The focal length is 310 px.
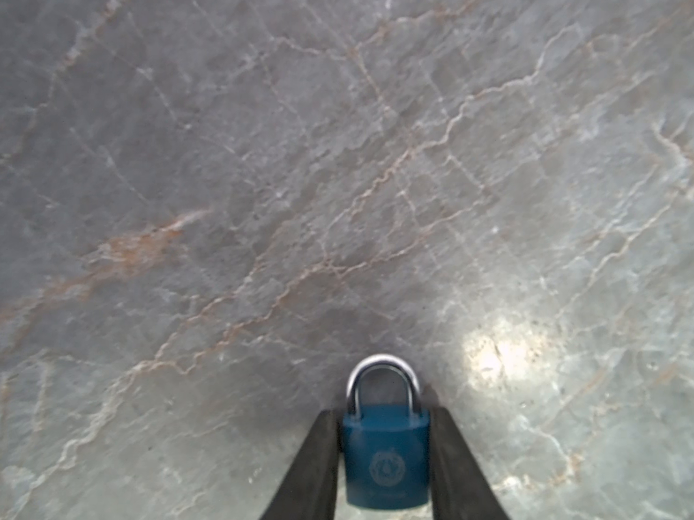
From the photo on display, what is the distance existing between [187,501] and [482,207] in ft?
0.417

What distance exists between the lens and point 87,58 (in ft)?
0.294

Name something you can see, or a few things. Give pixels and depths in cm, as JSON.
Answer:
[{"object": "padlock", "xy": [386, 458], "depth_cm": 8.7}]

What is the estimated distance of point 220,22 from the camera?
3.33 inches

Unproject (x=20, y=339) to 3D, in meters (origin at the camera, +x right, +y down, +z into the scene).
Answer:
(-0.097, 0.022, 0.106)

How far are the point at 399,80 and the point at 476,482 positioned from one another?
91 mm

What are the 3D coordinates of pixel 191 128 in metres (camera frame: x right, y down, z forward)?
(-0.042, -0.034, 0.090)

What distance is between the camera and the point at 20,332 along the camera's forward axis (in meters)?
0.106

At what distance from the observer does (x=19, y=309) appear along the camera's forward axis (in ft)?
0.342

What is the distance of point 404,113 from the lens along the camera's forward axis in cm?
8.3

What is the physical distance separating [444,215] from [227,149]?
0.205 feet

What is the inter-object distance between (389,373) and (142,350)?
75mm

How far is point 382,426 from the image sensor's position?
8.9 centimetres

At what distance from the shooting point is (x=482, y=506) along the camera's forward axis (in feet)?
0.197

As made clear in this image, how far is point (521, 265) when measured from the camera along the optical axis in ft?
0.283

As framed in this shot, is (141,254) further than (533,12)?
Yes
